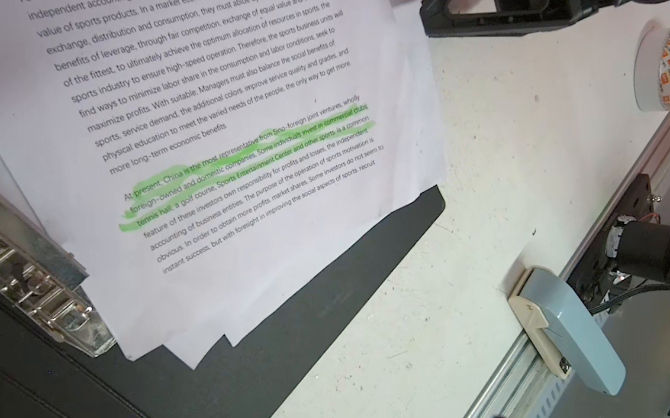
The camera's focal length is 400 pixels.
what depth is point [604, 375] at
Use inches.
14.9 inches

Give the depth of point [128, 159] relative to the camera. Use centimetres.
19.4 centimetres

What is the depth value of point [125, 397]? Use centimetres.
20.6 centimetres

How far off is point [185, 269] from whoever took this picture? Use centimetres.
21.4 centimetres

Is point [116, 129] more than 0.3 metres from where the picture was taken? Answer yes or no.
No

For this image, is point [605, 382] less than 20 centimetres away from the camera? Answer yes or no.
No

